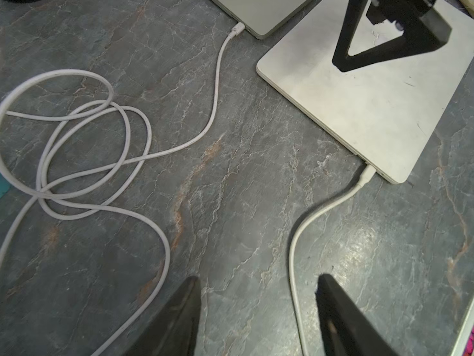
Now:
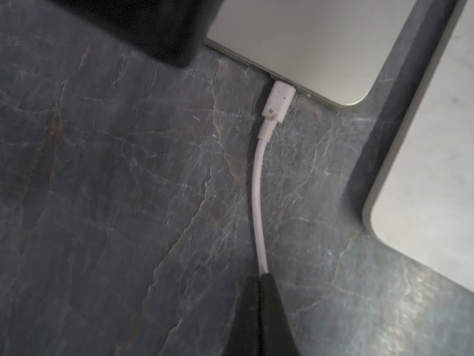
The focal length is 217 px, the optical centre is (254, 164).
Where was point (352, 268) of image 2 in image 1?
[249, 86]
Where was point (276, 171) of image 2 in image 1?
[232, 51]
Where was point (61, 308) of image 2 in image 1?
[120, 72]
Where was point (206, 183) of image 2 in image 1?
[203, 48]
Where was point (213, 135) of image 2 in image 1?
[211, 34]
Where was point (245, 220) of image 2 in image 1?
[215, 63]
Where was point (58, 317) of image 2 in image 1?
[117, 75]
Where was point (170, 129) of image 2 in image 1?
[194, 27]
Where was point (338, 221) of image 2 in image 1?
[249, 71]
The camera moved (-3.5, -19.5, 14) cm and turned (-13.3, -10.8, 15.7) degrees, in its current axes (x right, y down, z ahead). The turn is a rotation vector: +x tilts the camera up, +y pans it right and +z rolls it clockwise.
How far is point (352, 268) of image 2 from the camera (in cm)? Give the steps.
Match in image 1: (249, 86)
Lens distortion: small, but non-square pixels can throw off triangulation
Depth ≈ 9.9 cm
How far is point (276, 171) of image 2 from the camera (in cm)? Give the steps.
Match in image 1: (232, 51)
Lens distortion: small, but non-square pixels can throw off triangulation
Depth ≈ 10.8 cm
